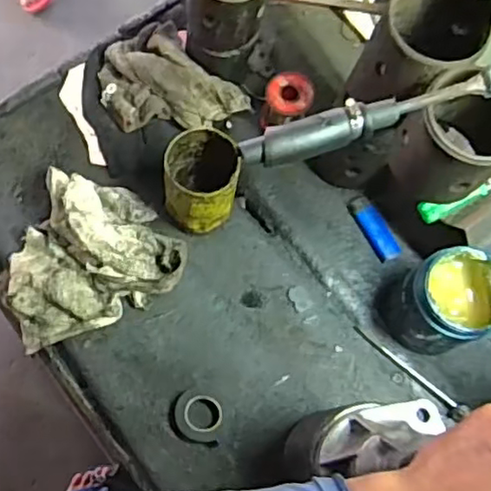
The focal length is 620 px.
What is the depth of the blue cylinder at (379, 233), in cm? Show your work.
Edge pixels: (354, 198), (393, 259)
Actual size ≈ 8.3 cm
Size in pixels = √((393 − 354)² + (259 − 198)²) = 72 px
Depth = focal length × actual size / size in pixels = 620 × 8.3 / 72 = 71.5 cm
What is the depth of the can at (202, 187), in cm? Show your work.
Edge pixels: (202, 127), (202, 234)
Actual size ≈ 11.6 cm
Size in pixels = 234 − 127 = 107 px
Depth = focal length × actual size / size in pixels = 620 × 11.6 / 107 = 67.2 cm
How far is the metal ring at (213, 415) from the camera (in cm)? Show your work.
Edge pixels: (194, 391), (194, 442)
Actual size ≈ 5.5 cm
Size in pixels = 442 − 391 = 51 px
Depth = focal length × actual size / size in pixels = 620 × 5.5 / 51 = 66.9 cm
